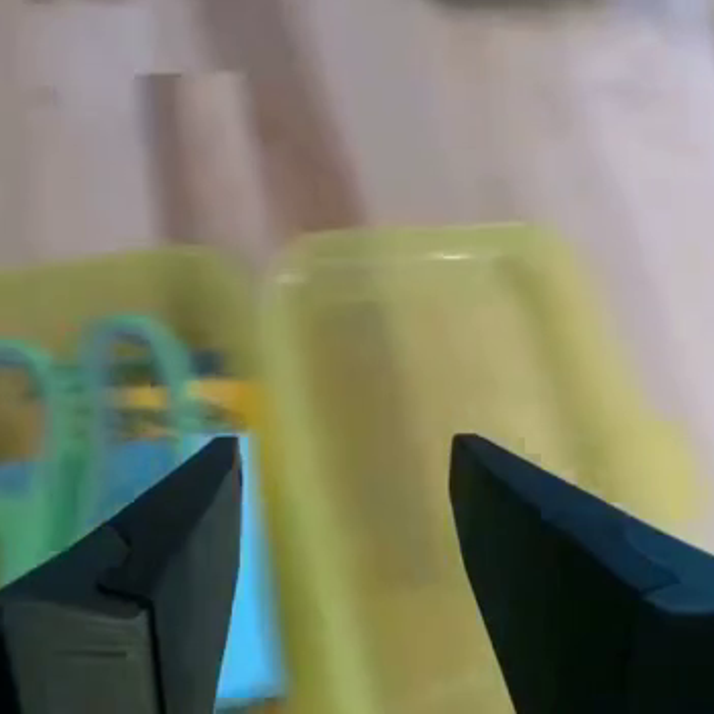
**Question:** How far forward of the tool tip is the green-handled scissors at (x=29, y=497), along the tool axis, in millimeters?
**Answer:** Approx. 70 millimeters

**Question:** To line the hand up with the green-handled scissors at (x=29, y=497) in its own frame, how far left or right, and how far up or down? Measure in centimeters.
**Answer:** Left by 8.7 centimeters, down by 5.2 centimeters

